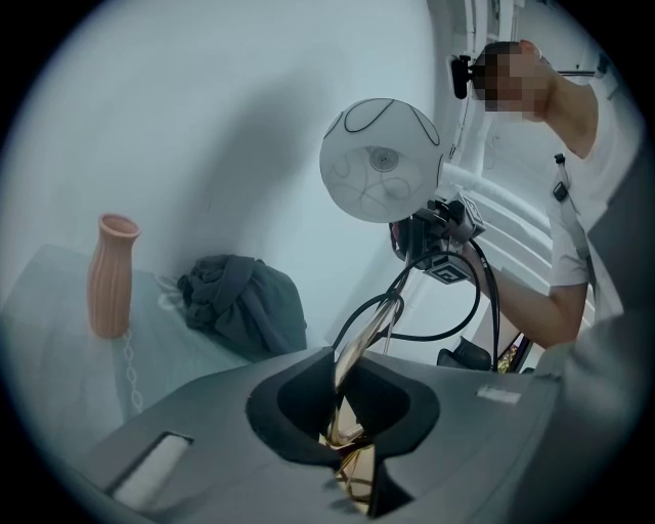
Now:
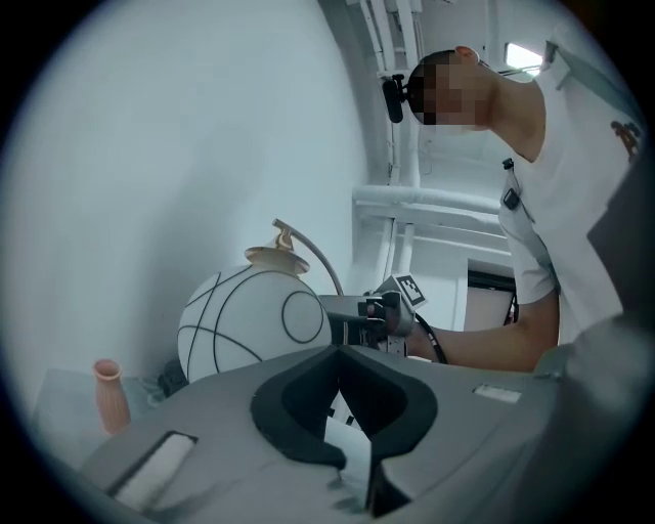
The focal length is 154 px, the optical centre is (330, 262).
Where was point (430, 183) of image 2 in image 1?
[491, 177]
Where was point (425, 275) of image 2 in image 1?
hidden
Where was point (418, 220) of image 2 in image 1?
hidden
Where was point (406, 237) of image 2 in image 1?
hidden
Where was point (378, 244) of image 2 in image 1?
hidden
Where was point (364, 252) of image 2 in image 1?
hidden
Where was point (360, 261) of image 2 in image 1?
hidden
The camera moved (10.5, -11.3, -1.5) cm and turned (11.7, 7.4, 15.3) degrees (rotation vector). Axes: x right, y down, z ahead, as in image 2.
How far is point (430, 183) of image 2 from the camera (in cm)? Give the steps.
Same point in image 1: (491, 177)
Lens distortion: too large to triangulate
Depth by eye ≈ 145.2 cm
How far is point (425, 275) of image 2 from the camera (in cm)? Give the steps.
Same point in image 1: hidden, so can't triangulate
Depth by eye ≈ 128.2 cm
